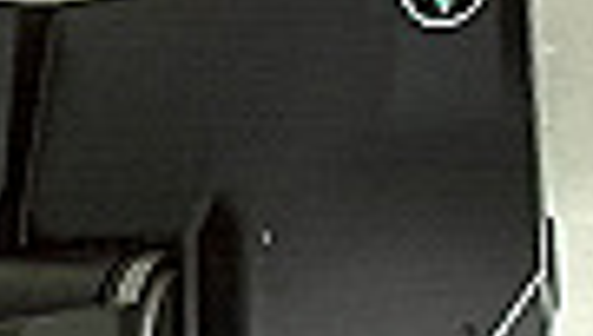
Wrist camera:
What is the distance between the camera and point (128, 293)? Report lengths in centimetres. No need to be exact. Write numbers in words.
Thirty-six centimetres.
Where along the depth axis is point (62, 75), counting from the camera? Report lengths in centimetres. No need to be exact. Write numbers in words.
Fifty-five centimetres.
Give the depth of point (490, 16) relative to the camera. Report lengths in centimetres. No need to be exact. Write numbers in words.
Forty-three centimetres.
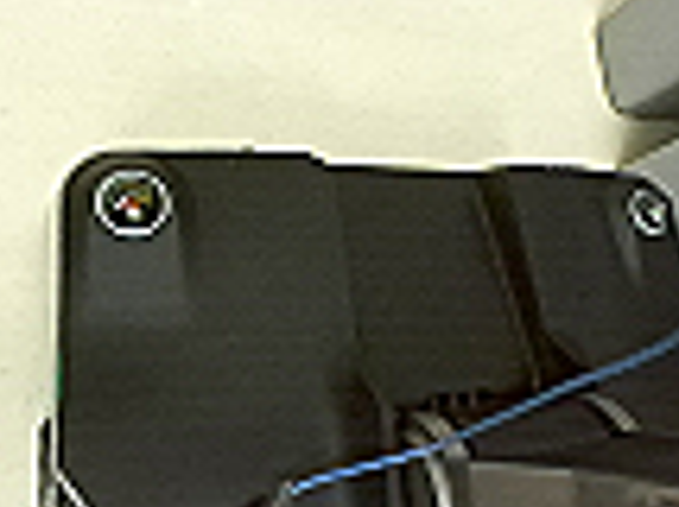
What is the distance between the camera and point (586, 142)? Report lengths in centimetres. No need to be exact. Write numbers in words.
One hundred four centimetres.
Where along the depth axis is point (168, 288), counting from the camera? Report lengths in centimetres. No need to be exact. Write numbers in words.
Forty-five centimetres.
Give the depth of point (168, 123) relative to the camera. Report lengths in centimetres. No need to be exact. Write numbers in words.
Seventy-nine centimetres.
